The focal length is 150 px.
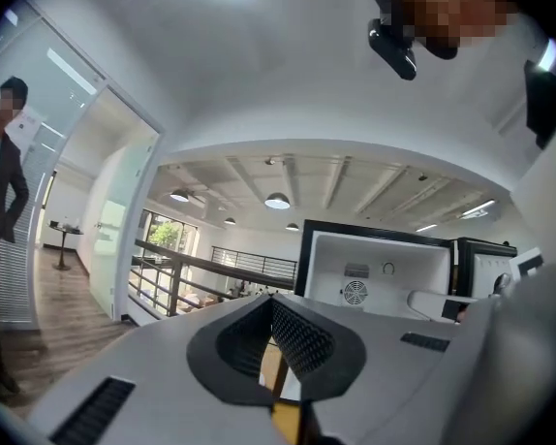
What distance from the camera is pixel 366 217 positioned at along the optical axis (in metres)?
4.960

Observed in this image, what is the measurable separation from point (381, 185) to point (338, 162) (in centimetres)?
146.3

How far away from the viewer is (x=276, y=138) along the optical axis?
3.936 feet

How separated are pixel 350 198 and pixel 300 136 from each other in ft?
13.086

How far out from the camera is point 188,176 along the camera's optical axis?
4014mm

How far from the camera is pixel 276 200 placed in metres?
2.731

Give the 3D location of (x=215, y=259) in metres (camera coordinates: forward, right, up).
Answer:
(6.001, -2.729, -1.628)

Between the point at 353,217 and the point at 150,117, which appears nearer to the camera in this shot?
the point at 150,117

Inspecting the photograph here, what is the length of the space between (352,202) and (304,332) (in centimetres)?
529.7

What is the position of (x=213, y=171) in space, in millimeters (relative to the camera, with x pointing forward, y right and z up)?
(3947, -1879, 1520)

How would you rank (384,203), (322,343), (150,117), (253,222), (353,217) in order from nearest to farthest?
(322,343) < (150,117) < (384,203) < (353,217) < (253,222)

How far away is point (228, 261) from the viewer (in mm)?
5979

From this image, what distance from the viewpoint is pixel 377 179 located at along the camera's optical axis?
3.474m

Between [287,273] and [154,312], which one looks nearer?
[154,312]

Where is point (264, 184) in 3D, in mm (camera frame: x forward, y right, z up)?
(4498, -404, 1189)

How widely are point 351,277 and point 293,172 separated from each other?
12.375 ft

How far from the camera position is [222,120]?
1.438 m

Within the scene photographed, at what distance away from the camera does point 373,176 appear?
3432 millimetres

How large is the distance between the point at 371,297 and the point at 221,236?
6.347 meters

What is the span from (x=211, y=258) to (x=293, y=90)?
632.8 centimetres

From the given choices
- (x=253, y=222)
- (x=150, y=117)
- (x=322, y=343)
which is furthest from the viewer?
(x=253, y=222)

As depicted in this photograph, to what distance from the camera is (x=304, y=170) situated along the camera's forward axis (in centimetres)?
374.6

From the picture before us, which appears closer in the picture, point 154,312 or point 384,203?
point 154,312
